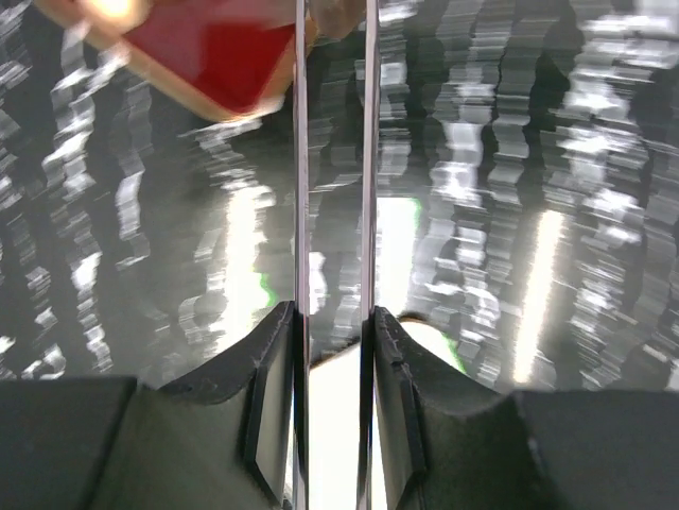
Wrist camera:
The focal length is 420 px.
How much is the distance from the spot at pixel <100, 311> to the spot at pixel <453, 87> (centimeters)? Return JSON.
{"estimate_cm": 32.3}
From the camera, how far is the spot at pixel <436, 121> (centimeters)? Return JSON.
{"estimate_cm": 30.2}
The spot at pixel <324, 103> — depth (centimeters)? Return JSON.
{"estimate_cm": 29.6}
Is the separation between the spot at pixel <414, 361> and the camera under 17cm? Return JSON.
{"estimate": true}
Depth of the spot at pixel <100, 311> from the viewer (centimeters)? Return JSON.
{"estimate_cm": 33.0}
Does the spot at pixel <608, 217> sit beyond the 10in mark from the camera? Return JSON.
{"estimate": true}
